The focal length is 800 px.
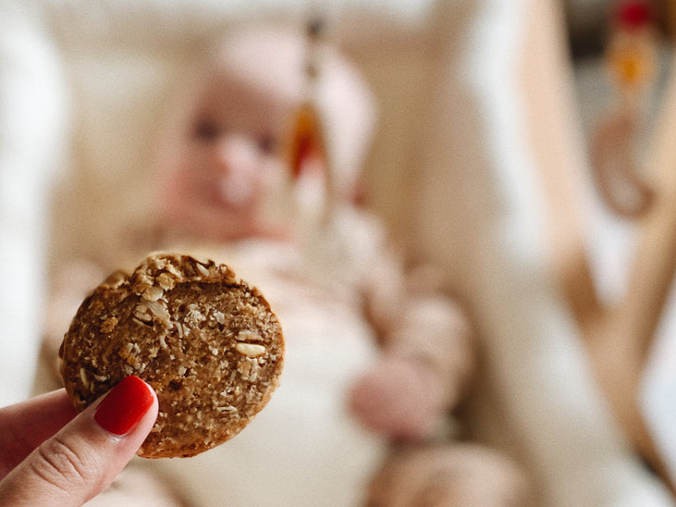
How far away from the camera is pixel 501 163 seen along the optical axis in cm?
85

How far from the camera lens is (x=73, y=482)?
0.22 meters

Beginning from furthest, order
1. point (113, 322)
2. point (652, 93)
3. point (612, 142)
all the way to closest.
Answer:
point (652, 93) → point (612, 142) → point (113, 322)

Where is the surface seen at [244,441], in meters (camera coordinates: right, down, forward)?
(-0.03, 0.07, 0.29)

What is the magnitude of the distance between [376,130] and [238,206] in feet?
0.90

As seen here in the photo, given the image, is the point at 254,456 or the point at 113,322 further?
the point at 254,456

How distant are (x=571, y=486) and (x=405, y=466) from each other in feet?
0.58

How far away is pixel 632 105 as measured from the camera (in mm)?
703

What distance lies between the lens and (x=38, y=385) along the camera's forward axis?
0.23 m

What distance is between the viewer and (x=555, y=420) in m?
0.64

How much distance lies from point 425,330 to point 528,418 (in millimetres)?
132

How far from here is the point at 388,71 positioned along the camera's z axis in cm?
103

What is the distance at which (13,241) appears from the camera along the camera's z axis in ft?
2.17

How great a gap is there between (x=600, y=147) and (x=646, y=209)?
0.07 metres

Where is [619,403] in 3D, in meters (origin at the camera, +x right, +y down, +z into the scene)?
(0.23, 0.12, 0.66)

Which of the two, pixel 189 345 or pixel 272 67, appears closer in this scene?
pixel 189 345

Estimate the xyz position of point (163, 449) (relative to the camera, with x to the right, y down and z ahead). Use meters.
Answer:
(-0.05, 0.05, 0.21)

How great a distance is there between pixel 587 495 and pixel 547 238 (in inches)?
11.0

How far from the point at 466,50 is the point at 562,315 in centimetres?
39

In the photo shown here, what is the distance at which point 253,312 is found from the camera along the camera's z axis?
8.2 inches

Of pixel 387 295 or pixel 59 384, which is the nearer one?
pixel 59 384

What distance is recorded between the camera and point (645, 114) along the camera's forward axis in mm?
1359

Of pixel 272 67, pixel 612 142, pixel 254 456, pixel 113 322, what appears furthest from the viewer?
pixel 272 67
